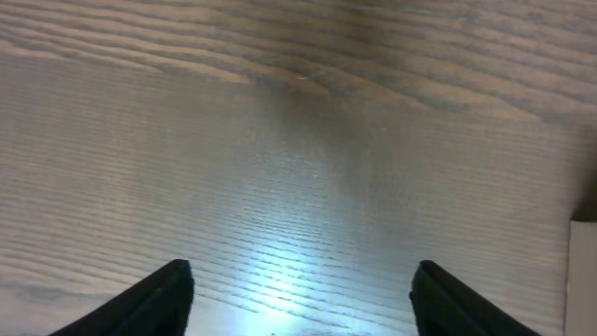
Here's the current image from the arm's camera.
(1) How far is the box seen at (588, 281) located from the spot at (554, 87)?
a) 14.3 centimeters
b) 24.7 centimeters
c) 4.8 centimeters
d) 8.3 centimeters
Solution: a
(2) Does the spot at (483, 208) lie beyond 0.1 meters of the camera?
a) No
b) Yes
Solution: b
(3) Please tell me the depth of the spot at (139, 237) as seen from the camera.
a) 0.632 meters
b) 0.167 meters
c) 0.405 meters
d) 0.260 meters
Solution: d
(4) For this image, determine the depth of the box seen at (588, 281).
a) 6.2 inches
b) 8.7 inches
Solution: b
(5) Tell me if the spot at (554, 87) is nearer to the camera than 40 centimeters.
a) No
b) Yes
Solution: b
